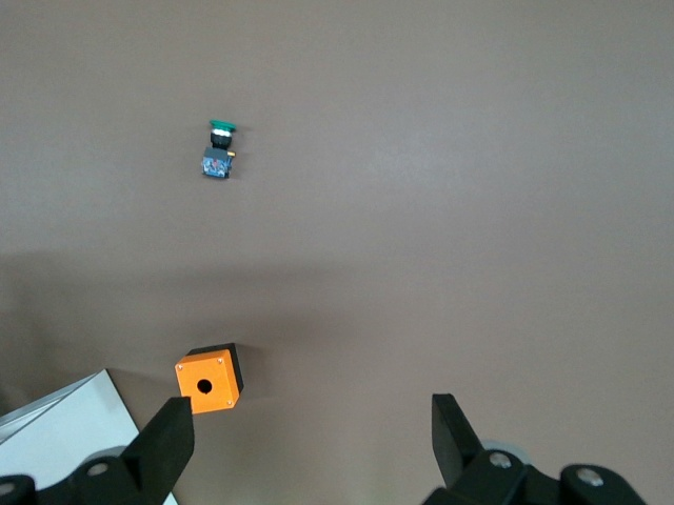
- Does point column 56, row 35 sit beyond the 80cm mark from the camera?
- no
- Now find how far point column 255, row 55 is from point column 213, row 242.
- around 28.1cm
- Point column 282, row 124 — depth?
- around 59.7cm
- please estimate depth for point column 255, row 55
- around 58.5cm
